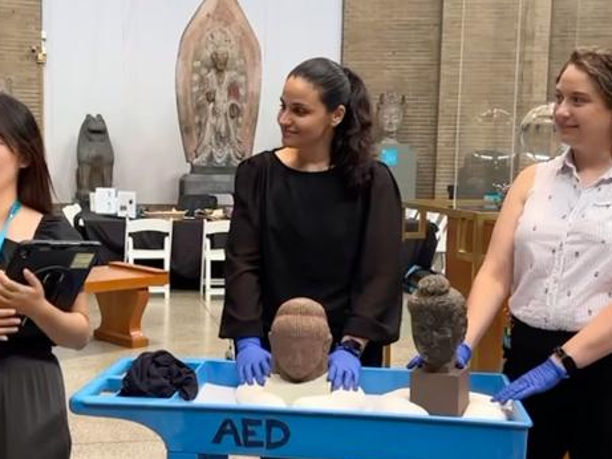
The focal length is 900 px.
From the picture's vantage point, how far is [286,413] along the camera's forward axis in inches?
70.9

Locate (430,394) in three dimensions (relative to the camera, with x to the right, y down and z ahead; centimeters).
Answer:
(26, 35, 190)

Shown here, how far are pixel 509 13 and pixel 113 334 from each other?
5676 millimetres

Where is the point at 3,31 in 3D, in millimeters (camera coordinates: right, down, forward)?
(-4666, -3058, 13735)

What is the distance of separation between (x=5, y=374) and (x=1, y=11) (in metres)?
13.0

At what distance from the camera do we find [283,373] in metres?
2.10

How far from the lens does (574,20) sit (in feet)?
36.5

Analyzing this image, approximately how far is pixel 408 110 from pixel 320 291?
12876 millimetres

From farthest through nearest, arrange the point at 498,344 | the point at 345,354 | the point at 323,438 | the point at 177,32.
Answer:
1. the point at 177,32
2. the point at 498,344
3. the point at 345,354
4. the point at 323,438

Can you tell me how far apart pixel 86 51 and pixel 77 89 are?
625 millimetres

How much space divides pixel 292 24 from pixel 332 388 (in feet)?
43.6

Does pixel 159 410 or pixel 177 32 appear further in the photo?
pixel 177 32

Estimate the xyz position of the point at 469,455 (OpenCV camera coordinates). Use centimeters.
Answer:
(32, 45, 178)

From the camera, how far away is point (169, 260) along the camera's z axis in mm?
9152

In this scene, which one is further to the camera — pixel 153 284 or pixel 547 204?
pixel 153 284

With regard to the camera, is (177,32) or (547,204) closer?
(547,204)

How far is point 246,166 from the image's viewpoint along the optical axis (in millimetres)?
2401

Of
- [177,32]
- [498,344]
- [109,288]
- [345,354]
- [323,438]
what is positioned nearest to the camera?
[323,438]

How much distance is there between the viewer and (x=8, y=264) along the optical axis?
1844 mm

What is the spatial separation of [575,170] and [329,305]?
71 cm

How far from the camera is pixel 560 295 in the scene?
7.31ft

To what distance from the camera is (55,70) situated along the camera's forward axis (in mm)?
14039

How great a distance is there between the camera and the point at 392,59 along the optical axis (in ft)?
48.9
